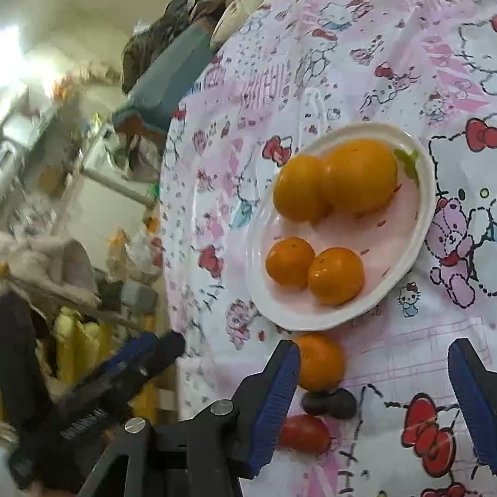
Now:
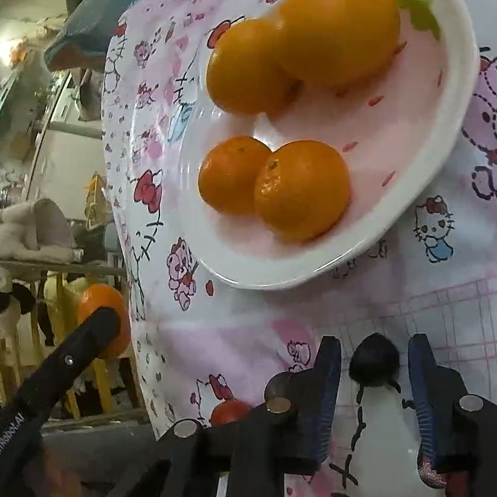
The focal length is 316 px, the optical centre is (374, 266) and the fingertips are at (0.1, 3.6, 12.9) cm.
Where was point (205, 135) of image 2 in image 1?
[264, 230]
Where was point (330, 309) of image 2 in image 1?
[345, 345]
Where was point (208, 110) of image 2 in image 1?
[266, 211]
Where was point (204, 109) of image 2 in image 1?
[264, 211]
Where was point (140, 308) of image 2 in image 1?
[196, 346]
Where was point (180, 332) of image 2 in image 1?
[232, 366]
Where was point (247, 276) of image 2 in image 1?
[298, 324]
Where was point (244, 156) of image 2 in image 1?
[296, 250]
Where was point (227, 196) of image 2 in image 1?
[285, 274]
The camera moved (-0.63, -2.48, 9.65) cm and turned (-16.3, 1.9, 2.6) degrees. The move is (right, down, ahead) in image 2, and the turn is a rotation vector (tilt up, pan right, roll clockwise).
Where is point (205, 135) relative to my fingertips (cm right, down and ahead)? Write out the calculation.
Same point in image 1: (264, 230)
Lens distortion: too large to triangulate
Depth by eye ~ 18.5 cm
Right of the camera ~ -11.9 cm
Down from the camera ~ -9.2 cm
Offset = (right, down, depth) - fingertips = (-11.9, -9.2, 18.5) - (0.1, 3.6, 12.9) = (-12.0, -12.8, 5.6) cm
Would closing now pinch that exact spot? no
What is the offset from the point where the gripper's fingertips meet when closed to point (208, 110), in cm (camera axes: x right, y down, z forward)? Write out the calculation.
Same point in image 1: (266, 211)
Lens distortion: too large to triangulate
Depth by eye ~ 18.3 cm
Right of the camera ~ -11.9 cm
Down from the camera ~ -11.2 cm
Offset = (right, down, depth) - fingertips = (-11.9, -11.2, 18.3) - (0.1, 3.6, 12.9) = (-12.0, -14.8, 5.4) cm
Would closing now pinch that exact spot? no
